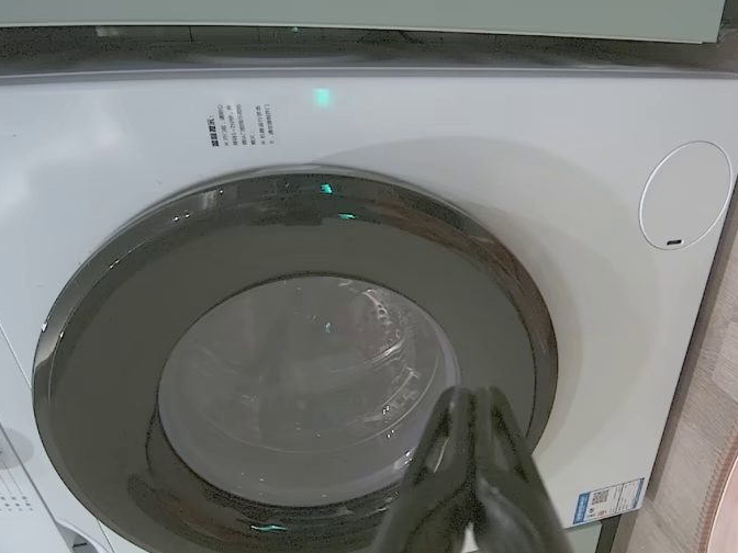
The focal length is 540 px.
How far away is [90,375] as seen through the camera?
1.675 feet

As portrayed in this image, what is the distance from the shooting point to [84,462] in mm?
542

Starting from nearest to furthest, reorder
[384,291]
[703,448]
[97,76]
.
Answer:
[97,76], [384,291], [703,448]

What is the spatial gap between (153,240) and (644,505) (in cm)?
79.4

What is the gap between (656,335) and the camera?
603 mm

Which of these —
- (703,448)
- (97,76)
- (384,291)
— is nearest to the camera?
(97,76)

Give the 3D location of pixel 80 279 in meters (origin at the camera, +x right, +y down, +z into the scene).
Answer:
(-0.221, 0.003, 0.464)

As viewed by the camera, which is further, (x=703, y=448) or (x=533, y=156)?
(x=703, y=448)

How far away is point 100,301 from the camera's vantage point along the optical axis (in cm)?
47.3

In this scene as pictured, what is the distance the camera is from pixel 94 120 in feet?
1.473

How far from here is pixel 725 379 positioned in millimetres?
593

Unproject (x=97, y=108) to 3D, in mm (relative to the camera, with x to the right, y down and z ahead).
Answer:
(-198, -124, 446)

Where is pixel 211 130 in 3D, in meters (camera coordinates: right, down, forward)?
(-0.120, -0.113, 0.457)

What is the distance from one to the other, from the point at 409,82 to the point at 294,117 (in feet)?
0.317

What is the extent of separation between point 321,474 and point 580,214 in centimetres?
41.5

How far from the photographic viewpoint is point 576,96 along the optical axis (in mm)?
475

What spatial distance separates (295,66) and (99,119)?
151mm

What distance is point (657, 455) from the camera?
73.9cm

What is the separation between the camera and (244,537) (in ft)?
2.039

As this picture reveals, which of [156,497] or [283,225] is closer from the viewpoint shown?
[283,225]

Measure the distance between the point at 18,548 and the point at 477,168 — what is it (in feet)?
2.022

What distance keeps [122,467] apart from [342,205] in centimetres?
34.3

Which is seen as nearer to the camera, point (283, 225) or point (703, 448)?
point (283, 225)
